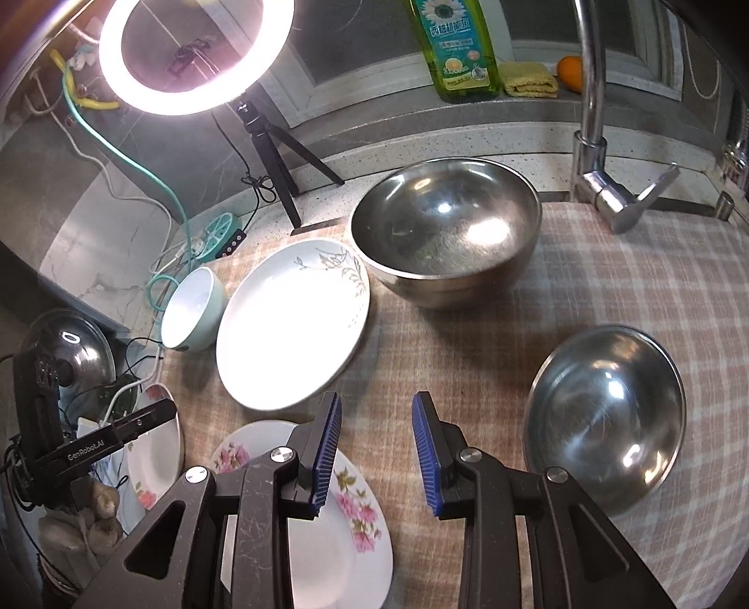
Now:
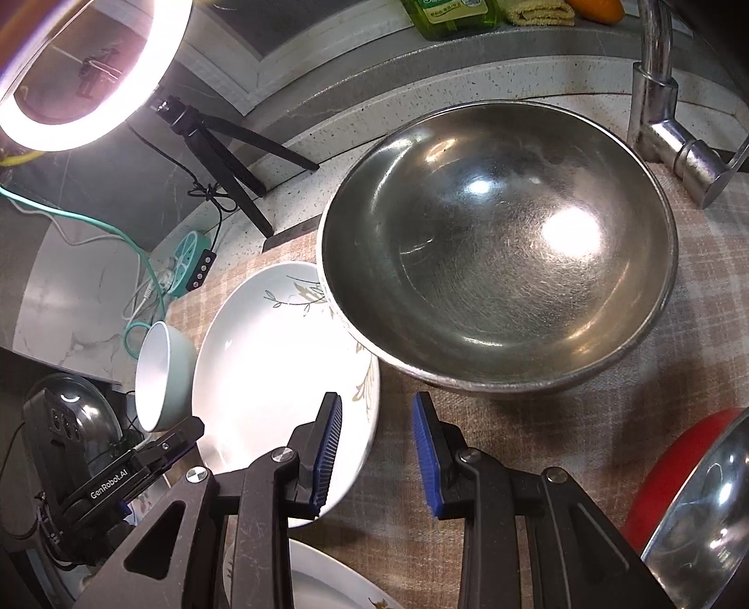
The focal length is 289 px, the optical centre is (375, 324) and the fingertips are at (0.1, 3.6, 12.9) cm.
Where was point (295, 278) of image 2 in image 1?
[321, 250]
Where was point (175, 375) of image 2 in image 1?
[210, 308]
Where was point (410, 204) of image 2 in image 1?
[403, 213]
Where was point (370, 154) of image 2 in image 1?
[386, 179]
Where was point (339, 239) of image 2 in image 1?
[358, 226]
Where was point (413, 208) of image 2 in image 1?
[404, 215]
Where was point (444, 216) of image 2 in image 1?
[422, 222]
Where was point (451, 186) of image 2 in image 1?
[429, 205]
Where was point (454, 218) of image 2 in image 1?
[428, 224]
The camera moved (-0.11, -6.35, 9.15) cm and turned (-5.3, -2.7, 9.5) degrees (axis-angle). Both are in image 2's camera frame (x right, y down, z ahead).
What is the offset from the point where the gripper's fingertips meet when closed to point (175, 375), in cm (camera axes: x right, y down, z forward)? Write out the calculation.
In image 1: (210, 308)
Lens distortion: too large to triangulate
Depth ~ 20.1 cm
Right of the camera ~ -17.1 cm
Down from the camera ~ 4.4 cm
From the fingertips = (right, down, depth) - fingertips = (-17.1, 4.4, 20.1) - (0.1, 3.6, 12.9) = (-17.2, 0.8, 7.2) cm
Is that point where the fingertips would close? no
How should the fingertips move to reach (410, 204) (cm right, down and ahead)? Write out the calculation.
In image 1: (403, 213)
Lens distortion: too large to triangulate
Depth ~ 13.4 cm
Right of the camera ~ 1.7 cm
Down from the camera ~ -6.0 cm
From the fingertips = (right, down, depth) - fingertips = (1.7, -6.0, 13.4) - (0.1, 3.6, 12.9) = (1.6, -9.6, 0.5) cm
Is that point where the fingertips would close? no
